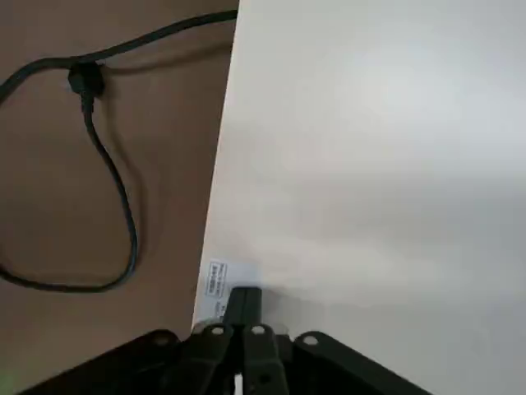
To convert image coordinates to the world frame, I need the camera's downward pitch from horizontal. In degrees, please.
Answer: 81
